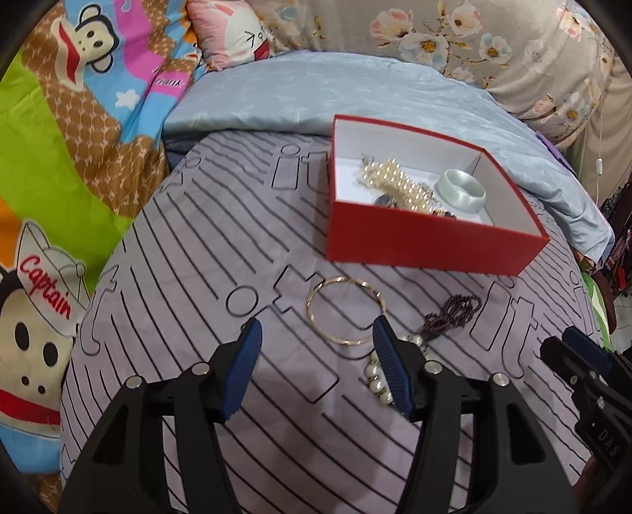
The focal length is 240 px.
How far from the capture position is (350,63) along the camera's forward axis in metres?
0.71

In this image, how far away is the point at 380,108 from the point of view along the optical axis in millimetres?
385

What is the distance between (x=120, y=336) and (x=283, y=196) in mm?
215

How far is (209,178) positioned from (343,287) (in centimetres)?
21.3

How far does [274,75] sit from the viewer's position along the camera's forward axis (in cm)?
50.8

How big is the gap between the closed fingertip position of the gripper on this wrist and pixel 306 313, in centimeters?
5.1

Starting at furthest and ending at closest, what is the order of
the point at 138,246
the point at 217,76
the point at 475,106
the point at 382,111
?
the point at 475,106 > the point at 217,76 > the point at 382,111 > the point at 138,246

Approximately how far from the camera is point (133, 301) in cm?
16.8

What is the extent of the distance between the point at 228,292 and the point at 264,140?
25.6cm

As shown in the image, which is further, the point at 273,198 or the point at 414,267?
the point at 273,198

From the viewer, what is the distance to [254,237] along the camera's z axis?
220 millimetres

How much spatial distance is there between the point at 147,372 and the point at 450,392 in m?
0.19

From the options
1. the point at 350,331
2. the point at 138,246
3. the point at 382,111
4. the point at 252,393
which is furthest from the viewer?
the point at 382,111

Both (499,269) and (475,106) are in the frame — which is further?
(475,106)

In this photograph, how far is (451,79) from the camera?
754 millimetres

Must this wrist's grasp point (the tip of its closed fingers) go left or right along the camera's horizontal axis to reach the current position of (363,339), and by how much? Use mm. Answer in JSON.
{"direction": "right", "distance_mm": 35}

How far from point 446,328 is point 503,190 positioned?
0.21 m

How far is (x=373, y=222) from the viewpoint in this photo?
16.8 centimetres

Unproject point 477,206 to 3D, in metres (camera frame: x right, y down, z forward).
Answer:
(0.209, -0.065, 0.260)

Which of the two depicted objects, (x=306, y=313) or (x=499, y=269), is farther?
(x=499, y=269)

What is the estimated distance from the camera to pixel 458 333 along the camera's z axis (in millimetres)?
174

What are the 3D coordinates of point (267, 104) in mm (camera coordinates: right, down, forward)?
(-85, -265, 358)

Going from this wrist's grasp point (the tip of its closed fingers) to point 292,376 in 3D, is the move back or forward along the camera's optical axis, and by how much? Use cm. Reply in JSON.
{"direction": "forward", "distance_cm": 2.1}

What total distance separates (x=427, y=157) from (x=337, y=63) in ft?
2.30

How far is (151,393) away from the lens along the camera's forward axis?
62 millimetres

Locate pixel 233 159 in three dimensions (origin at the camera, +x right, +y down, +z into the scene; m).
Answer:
(-0.113, -0.134, 0.299)

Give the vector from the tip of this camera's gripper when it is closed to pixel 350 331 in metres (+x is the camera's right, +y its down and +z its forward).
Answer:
(0.026, 0.021, 0.044)
